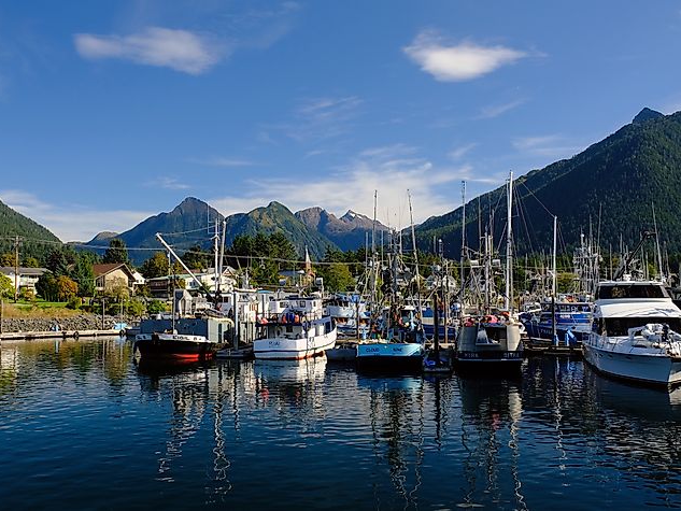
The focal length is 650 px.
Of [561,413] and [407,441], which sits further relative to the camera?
[561,413]

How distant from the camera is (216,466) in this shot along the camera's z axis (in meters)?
25.2

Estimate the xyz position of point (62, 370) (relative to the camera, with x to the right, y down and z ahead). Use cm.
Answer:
(-2497, 1038, 5695)

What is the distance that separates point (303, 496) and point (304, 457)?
493cm

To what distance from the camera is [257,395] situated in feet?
142

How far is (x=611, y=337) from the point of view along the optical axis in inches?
1903

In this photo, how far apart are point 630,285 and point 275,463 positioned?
3659 centimetres

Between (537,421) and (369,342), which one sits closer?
(537,421)

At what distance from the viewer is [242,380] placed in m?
50.6

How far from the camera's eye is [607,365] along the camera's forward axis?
48.2 meters

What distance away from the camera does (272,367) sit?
59205mm

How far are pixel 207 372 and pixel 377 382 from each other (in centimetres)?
1587

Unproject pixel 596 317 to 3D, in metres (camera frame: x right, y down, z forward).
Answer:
(20.09, 4.92, 51.75)

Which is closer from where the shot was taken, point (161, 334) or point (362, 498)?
point (362, 498)

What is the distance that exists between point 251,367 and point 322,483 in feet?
123

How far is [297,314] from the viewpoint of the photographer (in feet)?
225

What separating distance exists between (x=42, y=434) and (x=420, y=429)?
1847 cm

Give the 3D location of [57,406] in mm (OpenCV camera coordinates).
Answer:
(-17237, 9188, 38540)

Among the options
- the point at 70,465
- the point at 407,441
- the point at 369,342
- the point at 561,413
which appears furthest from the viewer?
the point at 369,342

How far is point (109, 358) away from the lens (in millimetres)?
68276

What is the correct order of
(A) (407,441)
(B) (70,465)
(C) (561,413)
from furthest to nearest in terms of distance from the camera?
1. (C) (561,413)
2. (A) (407,441)
3. (B) (70,465)

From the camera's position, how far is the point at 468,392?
144 ft

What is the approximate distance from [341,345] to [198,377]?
21.1 m
